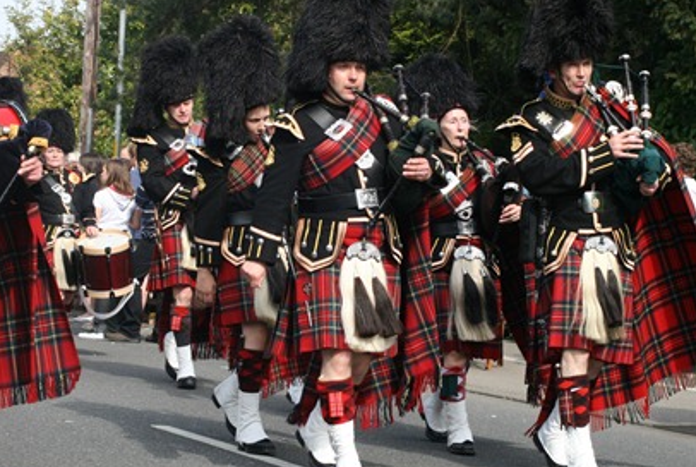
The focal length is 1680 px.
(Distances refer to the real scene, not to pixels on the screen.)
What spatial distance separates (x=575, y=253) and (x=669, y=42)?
777 centimetres

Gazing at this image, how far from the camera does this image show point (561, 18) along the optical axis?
837 centimetres

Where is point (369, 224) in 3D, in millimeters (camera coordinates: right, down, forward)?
(102, -45, 8044)

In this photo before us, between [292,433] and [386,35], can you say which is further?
[292,433]

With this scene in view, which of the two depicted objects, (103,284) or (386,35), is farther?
(103,284)

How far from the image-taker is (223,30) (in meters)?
10.8

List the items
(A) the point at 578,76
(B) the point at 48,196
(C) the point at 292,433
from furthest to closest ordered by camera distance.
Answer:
(B) the point at 48,196 > (C) the point at 292,433 > (A) the point at 578,76

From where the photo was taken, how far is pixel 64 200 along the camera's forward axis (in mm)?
15216

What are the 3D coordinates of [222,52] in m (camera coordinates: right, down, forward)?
(-0.79, -1.13, 10.53)

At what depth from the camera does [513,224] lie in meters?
9.34

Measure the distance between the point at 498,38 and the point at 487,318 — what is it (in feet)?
29.5

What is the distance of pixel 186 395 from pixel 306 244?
3.92 meters

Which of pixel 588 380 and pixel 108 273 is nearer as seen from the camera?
pixel 588 380

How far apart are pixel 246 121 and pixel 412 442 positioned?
7.26 feet

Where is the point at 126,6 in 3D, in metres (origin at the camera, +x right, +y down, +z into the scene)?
(-3.32, -3.39, 25.04)

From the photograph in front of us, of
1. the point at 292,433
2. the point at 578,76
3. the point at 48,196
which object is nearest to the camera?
the point at 578,76

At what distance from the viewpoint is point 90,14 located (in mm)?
28325

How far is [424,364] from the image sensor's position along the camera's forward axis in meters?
8.43

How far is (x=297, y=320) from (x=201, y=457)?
1.26m

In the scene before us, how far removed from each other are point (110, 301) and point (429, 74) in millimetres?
6952

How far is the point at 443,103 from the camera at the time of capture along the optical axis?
10.3m

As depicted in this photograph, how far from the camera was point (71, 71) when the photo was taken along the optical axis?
3666cm

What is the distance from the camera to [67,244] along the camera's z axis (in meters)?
14.5
